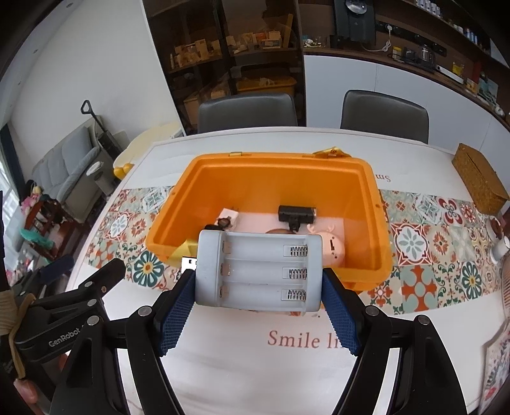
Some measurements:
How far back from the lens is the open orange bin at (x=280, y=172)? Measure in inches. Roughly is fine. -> about 12 in
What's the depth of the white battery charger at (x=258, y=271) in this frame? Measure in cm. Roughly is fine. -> about 11 cm
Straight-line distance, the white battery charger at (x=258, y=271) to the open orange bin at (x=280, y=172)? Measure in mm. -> about 224 mm
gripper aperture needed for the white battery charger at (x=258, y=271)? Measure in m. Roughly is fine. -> about 0.05 m
